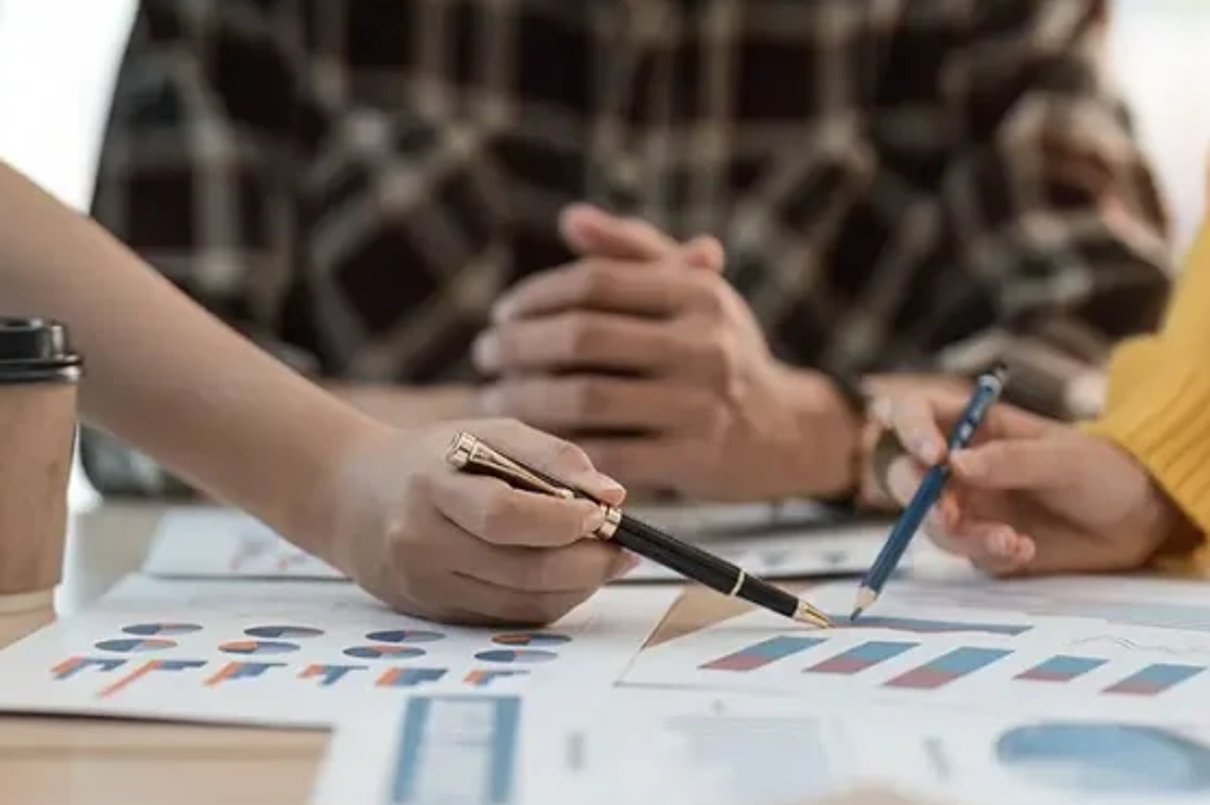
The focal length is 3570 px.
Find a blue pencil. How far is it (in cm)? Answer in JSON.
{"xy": [928, 490], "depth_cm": 119.9}
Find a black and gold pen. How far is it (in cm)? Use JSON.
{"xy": [638, 536], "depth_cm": 110.8}
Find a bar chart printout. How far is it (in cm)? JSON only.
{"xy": [1026, 647], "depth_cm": 107.2}
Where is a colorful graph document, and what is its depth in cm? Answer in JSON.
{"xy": [849, 756], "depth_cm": 93.6}
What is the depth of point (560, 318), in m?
1.441
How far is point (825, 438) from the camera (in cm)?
147.9
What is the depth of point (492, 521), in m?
1.084
